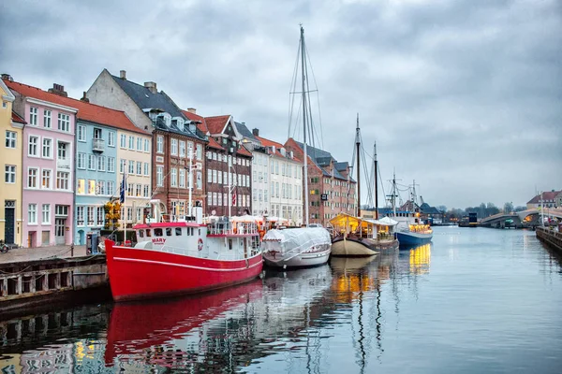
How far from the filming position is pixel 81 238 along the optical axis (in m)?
53.6

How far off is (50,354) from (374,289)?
2334 centimetres

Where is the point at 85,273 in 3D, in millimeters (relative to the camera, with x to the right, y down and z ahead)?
(-11501, 5102, 34500)

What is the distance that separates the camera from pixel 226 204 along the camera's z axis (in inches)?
3063

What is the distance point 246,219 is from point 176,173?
60.7ft

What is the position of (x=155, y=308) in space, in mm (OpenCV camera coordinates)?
(-6663, 6415, 30984)

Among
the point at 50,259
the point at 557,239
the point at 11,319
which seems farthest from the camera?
the point at 557,239

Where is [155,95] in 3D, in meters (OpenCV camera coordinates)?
(-15.35, -11.21, 71.94)

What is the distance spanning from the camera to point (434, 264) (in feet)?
200

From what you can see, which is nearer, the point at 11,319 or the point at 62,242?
the point at 11,319

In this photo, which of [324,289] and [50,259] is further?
[324,289]

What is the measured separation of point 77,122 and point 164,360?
127ft

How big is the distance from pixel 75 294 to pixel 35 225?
17345mm

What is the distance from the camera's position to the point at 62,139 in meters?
52.1

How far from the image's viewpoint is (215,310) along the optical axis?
3058cm

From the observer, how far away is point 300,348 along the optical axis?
22.0 metres

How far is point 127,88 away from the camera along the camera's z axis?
66125 mm

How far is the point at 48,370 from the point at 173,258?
1483cm

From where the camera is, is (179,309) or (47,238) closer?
(179,309)

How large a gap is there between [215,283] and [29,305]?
38.5ft

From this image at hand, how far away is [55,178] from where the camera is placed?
5109 centimetres

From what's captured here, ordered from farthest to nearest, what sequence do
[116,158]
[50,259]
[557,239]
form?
[557,239], [116,158], [50,259]

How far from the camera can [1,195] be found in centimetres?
4569
